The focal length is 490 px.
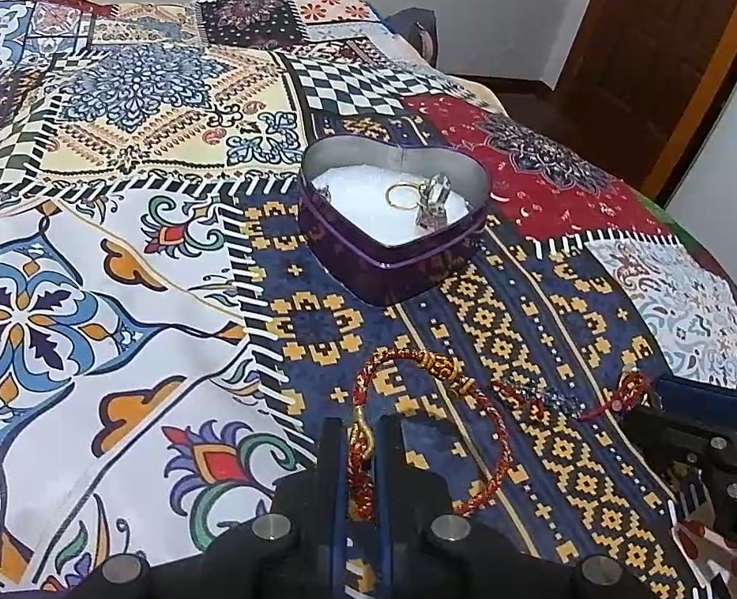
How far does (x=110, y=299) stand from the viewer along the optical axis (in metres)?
0.181

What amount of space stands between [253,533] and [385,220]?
0.178m

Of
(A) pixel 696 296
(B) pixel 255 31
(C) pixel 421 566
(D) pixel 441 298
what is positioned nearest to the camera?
(C) pixel 421 566

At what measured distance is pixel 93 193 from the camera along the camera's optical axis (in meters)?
0.228

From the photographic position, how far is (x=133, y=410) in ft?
0.454

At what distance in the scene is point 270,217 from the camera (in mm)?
257

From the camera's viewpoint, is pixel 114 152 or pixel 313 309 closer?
pixel 313 309

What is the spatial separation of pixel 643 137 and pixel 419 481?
6.603ft

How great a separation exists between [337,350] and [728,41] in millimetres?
1185

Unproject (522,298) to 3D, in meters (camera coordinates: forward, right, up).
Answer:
(0.230, 0.075, 0.001)

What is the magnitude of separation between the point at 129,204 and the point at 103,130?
83 millimetres

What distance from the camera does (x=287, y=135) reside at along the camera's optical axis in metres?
0.302

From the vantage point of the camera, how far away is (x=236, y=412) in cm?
15.3

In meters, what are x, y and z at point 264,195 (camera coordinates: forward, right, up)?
(0.267, -0.059, 0.059)

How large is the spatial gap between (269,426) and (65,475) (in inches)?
2.73

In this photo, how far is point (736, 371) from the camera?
0.726 feet

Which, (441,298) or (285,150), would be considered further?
(285,150)

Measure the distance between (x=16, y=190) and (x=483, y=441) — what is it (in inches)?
10.10

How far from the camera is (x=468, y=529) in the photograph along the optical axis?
0.254 feet

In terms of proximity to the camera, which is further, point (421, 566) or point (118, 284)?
point (118, 284)

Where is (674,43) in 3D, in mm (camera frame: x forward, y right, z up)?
(1384, 1158, 975)

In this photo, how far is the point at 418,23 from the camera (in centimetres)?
132.0

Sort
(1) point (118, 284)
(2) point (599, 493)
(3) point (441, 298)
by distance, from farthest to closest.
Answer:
(3) point (441, 298) → (1) point (118, 284) → (2) point (599, 493)
